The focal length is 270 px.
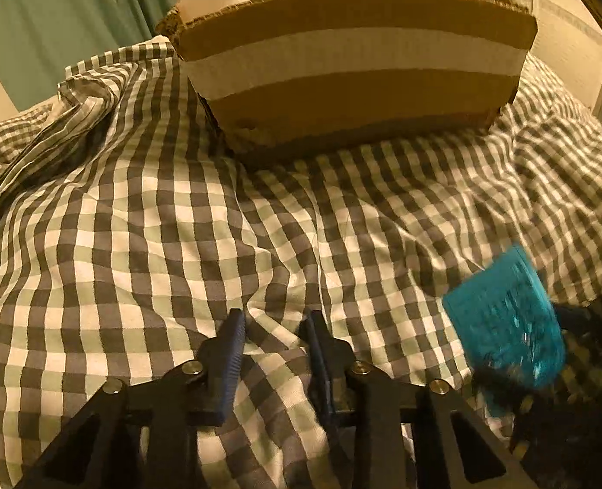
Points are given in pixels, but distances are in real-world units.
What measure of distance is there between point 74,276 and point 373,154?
21.7 cm

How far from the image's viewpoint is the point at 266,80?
0.425ft

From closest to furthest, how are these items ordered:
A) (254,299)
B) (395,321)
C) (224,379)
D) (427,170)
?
(224,379) → (254,299) → (395,321) → (427,170)

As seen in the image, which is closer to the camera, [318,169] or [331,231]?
[331,231]

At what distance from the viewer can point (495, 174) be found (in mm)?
189

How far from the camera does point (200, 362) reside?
7.8 centimetres

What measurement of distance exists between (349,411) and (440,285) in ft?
0.370

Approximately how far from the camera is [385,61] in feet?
0.424

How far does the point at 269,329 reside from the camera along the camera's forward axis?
113 mm

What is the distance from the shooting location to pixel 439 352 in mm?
130

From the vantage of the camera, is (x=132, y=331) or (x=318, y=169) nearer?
(x=132, y=331)

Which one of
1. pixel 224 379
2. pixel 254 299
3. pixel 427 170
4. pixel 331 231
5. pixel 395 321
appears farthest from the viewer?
pixel 427 170

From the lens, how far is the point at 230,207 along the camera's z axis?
0.143 metres

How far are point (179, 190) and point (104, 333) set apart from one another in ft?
0.274

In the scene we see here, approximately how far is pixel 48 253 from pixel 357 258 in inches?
6.67

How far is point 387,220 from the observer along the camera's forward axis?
16.9 centimetres

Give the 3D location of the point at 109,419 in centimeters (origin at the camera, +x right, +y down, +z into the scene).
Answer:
(-5.0, 4.8, 4.6)

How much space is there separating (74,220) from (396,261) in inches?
7.13

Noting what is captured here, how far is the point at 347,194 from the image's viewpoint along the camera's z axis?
18.1cm

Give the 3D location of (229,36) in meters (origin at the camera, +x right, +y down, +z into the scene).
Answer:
(-0.032, -0.104, 0.098)

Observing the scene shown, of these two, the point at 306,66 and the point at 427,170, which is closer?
the point at 306,66

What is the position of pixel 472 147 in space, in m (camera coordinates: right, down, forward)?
(0.163, -0.091, 0.200)

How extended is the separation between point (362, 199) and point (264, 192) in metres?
0.068
